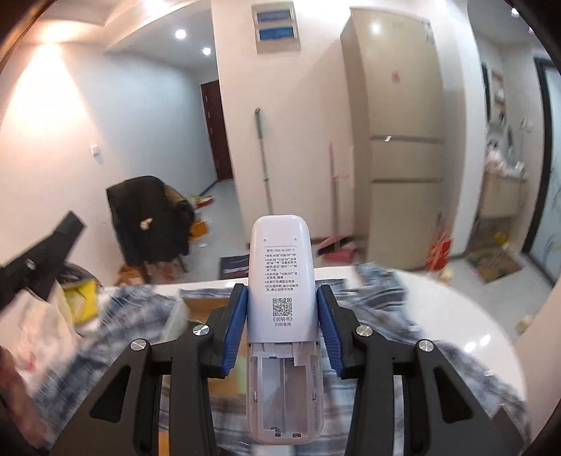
The z-distance from the camera to the spot at pixel (x=342, y=69) is 118 cm.
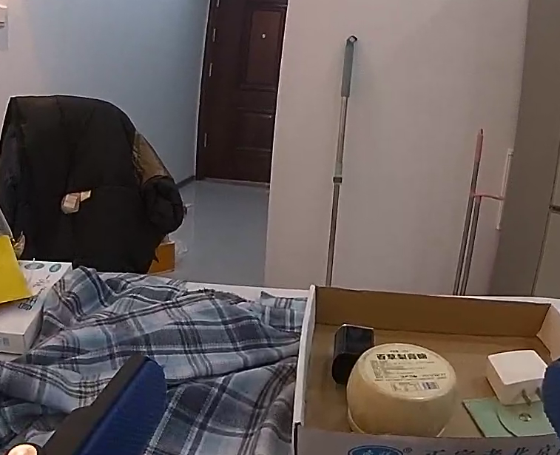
The z-distance from the camera to the spot at pixel (x=1, y=431) is 23 cm.
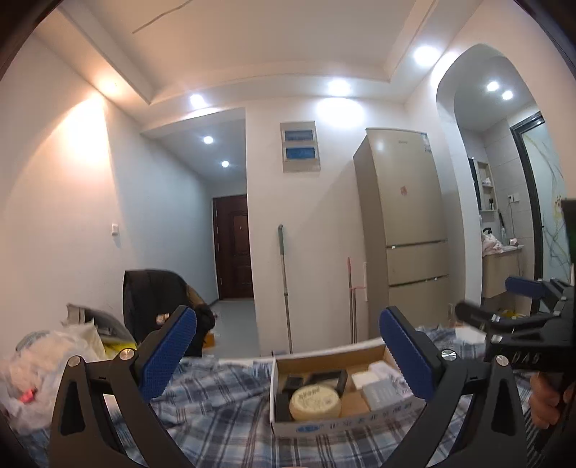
The z-distance from the camera to the spot at pixel (x=244, y=322) is 290 cm.
